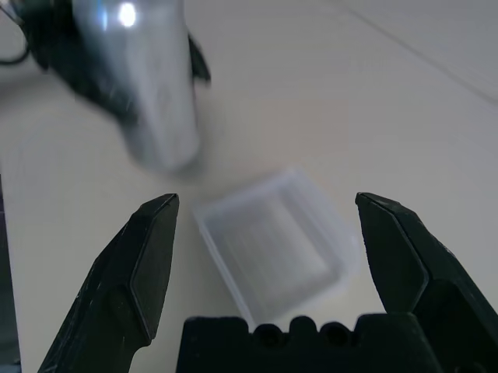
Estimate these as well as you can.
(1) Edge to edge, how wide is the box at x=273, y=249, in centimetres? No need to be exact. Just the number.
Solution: 12
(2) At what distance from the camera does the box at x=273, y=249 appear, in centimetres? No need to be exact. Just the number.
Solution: 27
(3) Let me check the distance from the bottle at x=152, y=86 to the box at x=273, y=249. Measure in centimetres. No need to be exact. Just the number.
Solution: 17
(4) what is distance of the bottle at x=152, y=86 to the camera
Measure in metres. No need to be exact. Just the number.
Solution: 0.19
